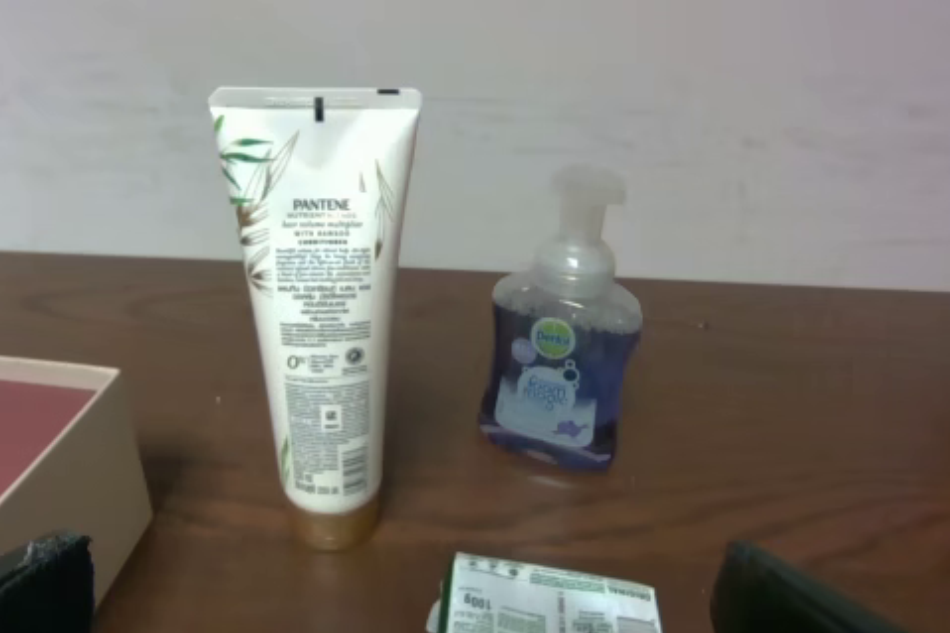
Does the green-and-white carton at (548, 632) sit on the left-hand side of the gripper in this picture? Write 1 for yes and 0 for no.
0
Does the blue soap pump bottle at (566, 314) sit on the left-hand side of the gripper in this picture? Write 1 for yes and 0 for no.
0
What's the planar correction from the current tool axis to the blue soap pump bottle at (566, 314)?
Right 8.5cm and down 4.6cm.
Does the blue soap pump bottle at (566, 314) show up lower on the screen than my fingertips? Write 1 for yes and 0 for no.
0.
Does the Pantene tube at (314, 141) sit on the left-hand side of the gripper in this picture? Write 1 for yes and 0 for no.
1
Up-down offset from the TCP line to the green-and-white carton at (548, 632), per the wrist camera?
Down 12.7cm.
